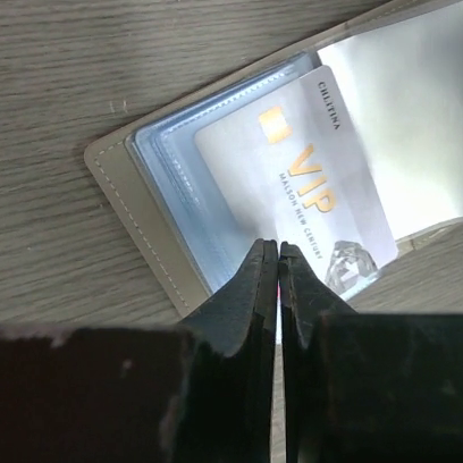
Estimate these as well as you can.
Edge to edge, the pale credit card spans 55 millimeters.
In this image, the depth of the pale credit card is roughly 158 millimeters.
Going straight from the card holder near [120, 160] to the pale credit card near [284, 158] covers 55 millimeters.
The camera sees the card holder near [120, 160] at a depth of 145 millimeters.
